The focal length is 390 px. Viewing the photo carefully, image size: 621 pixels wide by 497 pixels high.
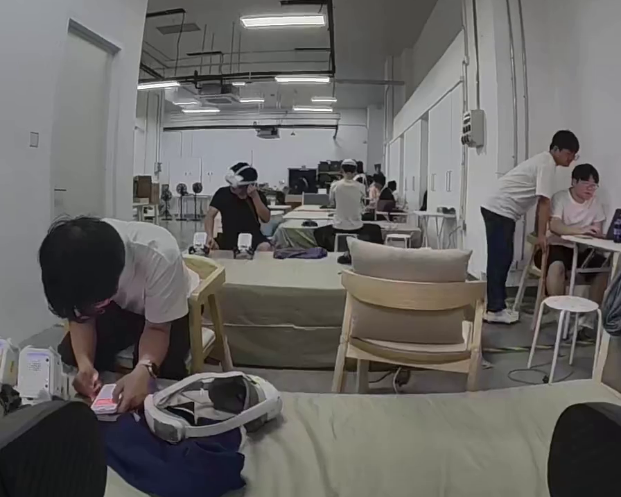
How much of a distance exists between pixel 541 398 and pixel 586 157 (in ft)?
9.063

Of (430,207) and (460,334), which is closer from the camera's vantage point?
(460,334)

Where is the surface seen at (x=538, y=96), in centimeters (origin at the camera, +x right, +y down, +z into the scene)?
(218.4, -142.8, 316.8)

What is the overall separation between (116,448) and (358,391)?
1.361 m

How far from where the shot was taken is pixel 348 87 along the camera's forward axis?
7668 millimetres

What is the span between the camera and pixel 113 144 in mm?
3201

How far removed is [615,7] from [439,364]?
9.760ft

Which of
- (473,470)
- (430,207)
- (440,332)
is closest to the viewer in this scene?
(473,470)

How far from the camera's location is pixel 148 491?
1.909 ft

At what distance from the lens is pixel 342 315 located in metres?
2.024

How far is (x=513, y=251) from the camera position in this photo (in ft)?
9.075

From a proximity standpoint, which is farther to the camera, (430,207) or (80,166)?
(430,207)

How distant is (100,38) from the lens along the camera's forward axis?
8.934 feet

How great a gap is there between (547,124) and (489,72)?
2.541ft

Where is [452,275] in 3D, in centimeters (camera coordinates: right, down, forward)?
(45.8, 9.3, 122.3)

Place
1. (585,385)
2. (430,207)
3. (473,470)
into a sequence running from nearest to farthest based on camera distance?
1. (473,470)
2. (585,385)
3. (430,207)

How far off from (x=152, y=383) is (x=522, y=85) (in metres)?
3.823

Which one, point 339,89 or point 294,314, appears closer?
point 294,314

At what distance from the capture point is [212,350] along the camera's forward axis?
58.53 inches

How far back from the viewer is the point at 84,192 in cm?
289.7

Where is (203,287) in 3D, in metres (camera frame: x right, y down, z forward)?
(-0.353, 0.129, 1.269)

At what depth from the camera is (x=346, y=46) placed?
808.0 cm

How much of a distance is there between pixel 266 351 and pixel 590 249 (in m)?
2.226
